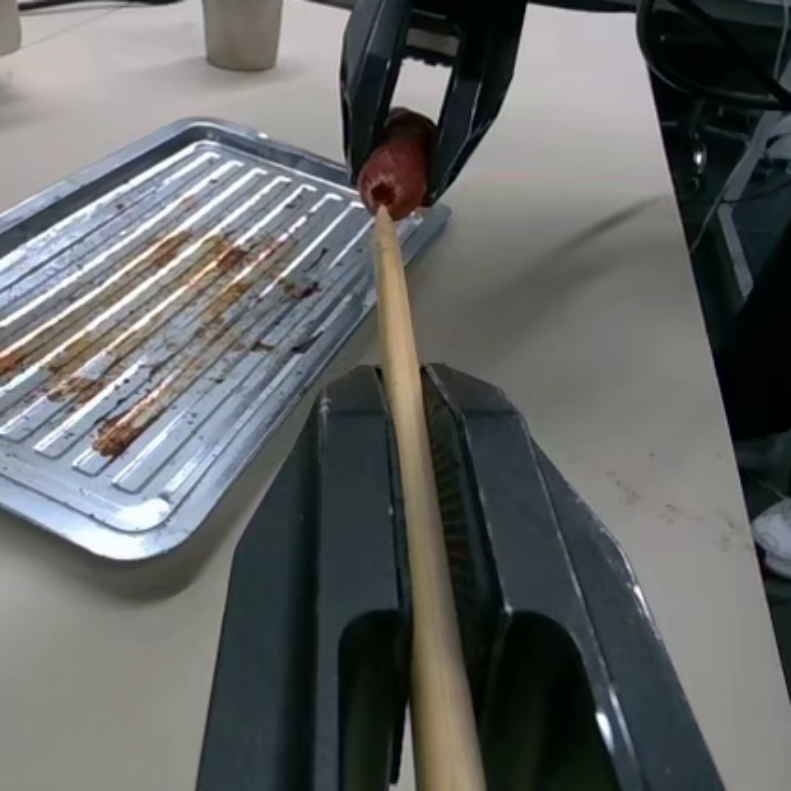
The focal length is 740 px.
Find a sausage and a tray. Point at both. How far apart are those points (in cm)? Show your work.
Sausage: at (395, 172), depth ≈ 18.6 cm
Tray: at (88, 361), depth ≈ 22.8 cm
Gap in the image plane ≈ 10.4 cm
Depth gap = 22.8 - 18.6 = 4.2 cm
Distance = √(gap in the image plane² + depth gap²) = √(10.4² + 4.2²) = 11.2 cm
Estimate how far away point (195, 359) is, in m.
0.234
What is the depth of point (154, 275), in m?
0.268
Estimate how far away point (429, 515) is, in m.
0.075
